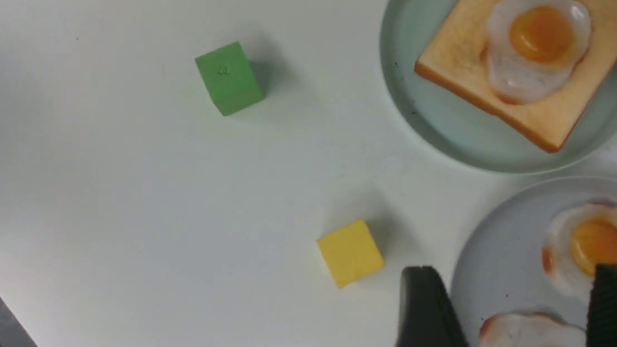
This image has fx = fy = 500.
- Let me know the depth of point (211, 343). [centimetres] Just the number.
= 36.0
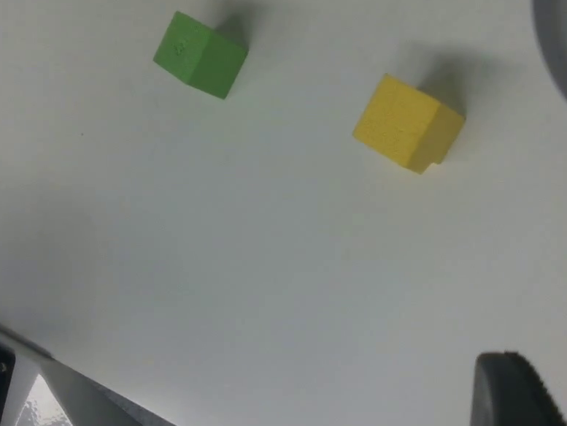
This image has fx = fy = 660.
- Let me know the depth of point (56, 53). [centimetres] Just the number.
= 53.1
